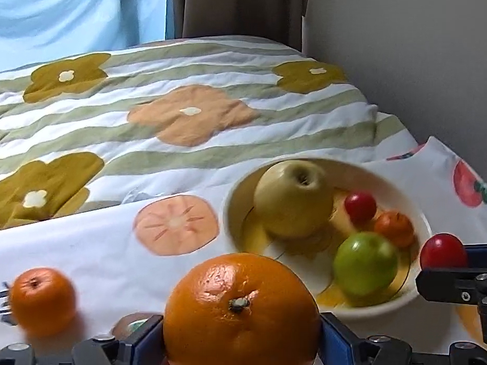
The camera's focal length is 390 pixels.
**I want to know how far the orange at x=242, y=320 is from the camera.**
around 12.1cm

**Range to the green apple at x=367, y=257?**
around 28.8cm

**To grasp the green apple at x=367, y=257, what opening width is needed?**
around 5.3cm

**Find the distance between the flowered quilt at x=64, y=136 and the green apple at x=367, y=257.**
around 73.4cm

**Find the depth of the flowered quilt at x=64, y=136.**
around 78.4cm

